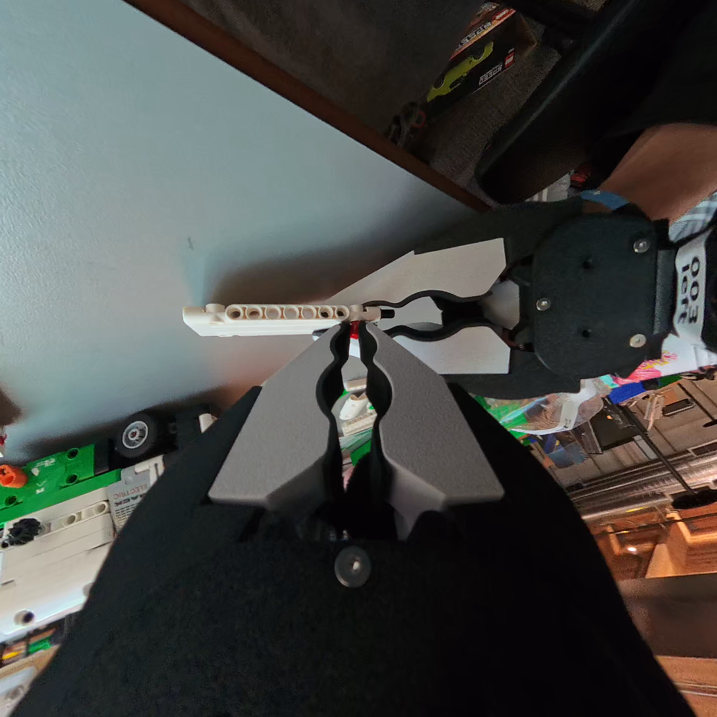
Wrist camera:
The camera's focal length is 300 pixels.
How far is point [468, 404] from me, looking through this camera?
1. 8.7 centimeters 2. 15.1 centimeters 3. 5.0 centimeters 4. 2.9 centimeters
1
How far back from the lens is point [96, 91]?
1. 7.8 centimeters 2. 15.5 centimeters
1
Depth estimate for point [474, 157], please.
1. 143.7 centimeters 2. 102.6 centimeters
2
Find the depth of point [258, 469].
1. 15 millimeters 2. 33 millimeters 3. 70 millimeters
3
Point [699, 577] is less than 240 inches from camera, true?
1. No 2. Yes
2
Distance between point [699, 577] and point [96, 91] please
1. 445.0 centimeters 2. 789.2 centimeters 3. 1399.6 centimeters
1
